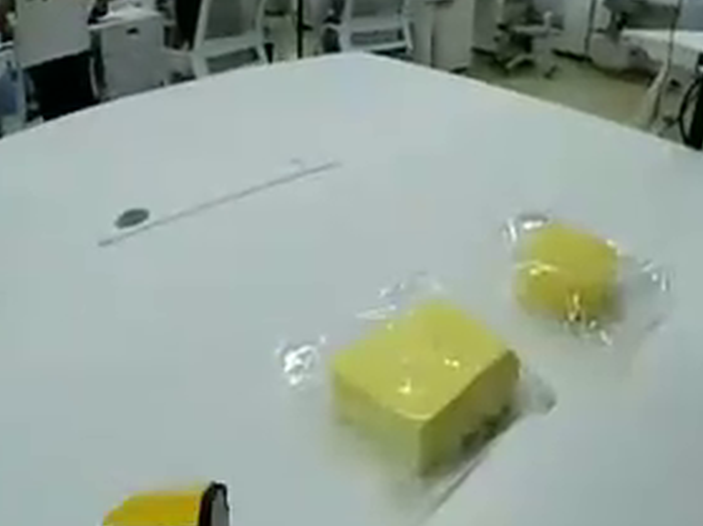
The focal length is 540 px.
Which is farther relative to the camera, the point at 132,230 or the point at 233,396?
the point at 132,230

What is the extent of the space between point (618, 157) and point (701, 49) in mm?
1622

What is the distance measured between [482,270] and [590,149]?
34.6 centimetres

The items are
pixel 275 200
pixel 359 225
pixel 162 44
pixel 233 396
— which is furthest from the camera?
pixel 162 44

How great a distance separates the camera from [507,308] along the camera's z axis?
0.382 m

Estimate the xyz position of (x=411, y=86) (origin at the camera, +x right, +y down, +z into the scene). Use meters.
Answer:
(0.099, -0.318, 0.932)

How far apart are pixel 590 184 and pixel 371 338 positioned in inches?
15.02

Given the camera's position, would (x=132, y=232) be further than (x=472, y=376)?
Yes

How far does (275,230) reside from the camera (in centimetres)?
50.4

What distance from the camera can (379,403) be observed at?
267mm

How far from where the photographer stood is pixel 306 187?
0.580 meters

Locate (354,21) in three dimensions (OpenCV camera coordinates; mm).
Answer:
(-60, -1407, 2957)

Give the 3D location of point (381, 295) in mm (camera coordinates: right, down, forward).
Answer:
(23, 25, 408)

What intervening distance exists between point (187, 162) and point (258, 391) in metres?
0.422

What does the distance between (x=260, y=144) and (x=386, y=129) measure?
0.581 feet

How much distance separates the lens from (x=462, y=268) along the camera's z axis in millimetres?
432

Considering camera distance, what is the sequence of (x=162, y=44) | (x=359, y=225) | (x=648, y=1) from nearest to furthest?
(x=359, y=225), (x=162, y=44), (x=648, y=1)

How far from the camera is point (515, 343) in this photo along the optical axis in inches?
13.71

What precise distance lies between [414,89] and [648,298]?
0.655 m

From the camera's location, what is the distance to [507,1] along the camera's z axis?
4.330 meters

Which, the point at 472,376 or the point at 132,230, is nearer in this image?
the point at 472,376

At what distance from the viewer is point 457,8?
3758 millimetres

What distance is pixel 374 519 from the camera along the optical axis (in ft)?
0.818
